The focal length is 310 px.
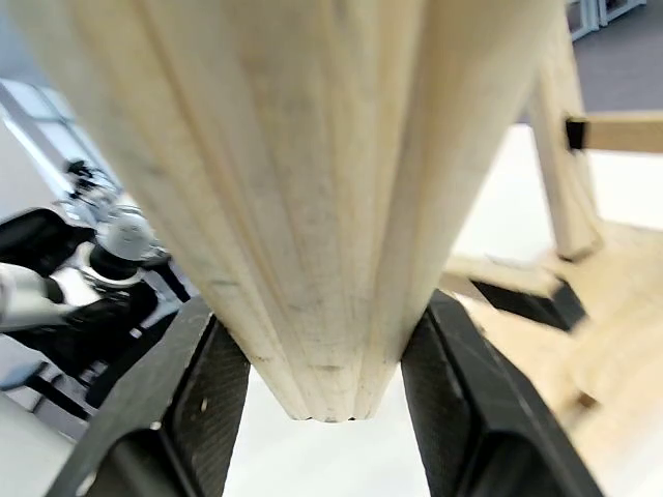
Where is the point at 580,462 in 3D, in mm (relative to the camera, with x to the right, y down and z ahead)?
(39, 30, 48)

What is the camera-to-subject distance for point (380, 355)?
0.078 metres

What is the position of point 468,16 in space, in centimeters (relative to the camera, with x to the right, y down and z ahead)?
(1.4, -2.5, 3.1)

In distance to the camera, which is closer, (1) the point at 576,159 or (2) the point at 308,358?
(2) the point at 308,358

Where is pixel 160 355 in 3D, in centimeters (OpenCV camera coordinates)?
(-3.2, 1.7, 6.1)

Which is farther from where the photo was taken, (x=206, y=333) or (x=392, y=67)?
(x=206, y=333)

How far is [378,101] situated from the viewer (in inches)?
1.35

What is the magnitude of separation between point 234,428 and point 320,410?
0.043 m

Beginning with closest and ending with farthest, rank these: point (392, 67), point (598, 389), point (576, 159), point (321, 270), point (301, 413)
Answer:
1. point (392, 67)
2. point (321, 270)
3. point (301, 413)
4. point (598, 389)
5. point (576, 159)

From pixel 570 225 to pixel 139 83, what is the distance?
32.8 cm

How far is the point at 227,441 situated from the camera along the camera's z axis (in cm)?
7.0

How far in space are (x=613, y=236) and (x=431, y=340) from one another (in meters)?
0.338

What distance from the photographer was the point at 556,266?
291 mm

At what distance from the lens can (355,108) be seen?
0.113 feet

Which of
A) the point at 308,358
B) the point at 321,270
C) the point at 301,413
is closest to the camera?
the point at 321,270

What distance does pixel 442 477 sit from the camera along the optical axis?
0.207 ft

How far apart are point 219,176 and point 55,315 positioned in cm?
43.2

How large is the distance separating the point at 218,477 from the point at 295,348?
0.031 metres

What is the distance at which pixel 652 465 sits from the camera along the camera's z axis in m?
0.172

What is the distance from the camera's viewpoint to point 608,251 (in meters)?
0.278

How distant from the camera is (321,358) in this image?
0.076m
